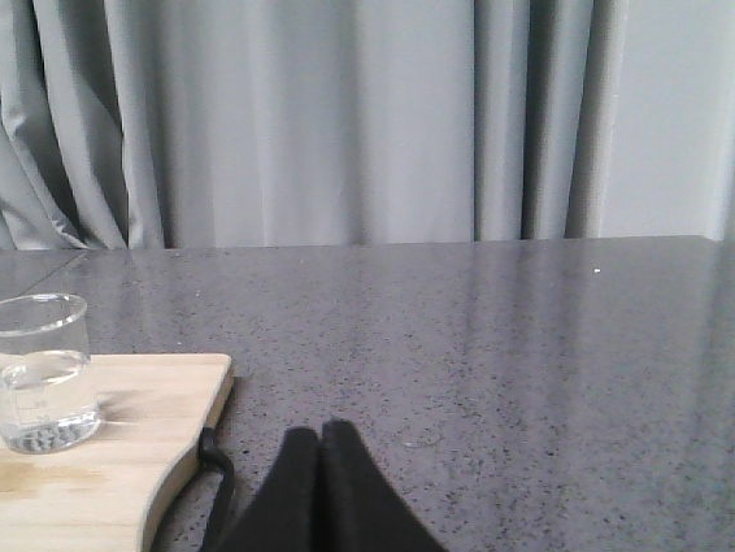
Which lateral direction should the end effector move to get clear of the cup at (31, 337)?
right
which way do i move the gripper sideways to line up with the wooden cutting board at (17, 538)?
left
In the picture, does the path from the wooden cutting board at (17, 538) to the cup at (31, 337) go down or up?
up
